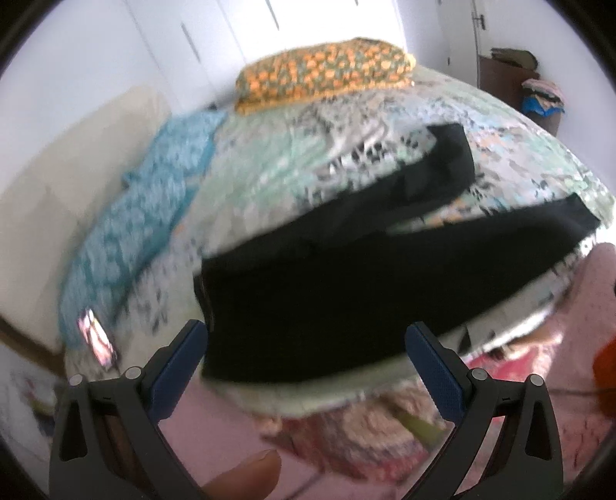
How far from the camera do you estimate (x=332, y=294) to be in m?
0.38

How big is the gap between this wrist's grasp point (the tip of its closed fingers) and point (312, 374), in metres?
0.22

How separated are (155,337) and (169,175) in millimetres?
606

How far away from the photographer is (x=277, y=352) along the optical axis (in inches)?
13.34

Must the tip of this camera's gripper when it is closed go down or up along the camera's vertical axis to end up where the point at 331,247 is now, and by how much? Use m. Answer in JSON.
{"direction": "up", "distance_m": 0.048}

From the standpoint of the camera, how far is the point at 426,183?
48.7 centimetres

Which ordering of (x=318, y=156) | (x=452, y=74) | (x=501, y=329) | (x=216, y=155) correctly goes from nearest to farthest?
(x=501, y=329)
(x=318, y=156)
(x=216, y=155)
(x=452, y=74)

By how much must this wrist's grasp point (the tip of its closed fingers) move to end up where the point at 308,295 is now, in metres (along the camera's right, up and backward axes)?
(0.007, -0.032, -0.256)

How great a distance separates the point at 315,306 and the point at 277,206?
0.32 metres

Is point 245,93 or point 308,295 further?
point 245,93

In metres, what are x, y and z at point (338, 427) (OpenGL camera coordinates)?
(0.105, -0.534, -0.585)

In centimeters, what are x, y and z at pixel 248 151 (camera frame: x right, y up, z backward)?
(-21.8, 39.7, -84.4)

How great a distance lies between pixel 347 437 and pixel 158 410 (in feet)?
2.41

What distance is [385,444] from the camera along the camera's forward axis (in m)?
0.51

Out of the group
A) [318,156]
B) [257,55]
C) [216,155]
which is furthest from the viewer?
[257,55]

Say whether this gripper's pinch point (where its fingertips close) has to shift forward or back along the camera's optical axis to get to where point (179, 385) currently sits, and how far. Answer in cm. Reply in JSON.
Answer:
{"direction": "back", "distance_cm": 5.6}

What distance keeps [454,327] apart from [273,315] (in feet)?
0.94

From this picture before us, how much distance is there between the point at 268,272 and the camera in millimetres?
404

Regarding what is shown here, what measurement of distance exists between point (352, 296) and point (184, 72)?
8.189 feet

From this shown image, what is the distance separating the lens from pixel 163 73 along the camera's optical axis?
1487mm

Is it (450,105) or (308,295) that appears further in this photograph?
(450,105)

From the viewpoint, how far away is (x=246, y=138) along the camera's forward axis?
0.94 metres

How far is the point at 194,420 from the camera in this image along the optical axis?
1.019 ft

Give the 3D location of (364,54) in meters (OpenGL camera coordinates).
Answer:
(0.294, 0.979, -0.829)

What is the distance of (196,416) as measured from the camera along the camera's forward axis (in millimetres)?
316

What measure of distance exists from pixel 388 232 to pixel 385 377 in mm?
257

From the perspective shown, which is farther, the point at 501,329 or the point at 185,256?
the point at 185,256
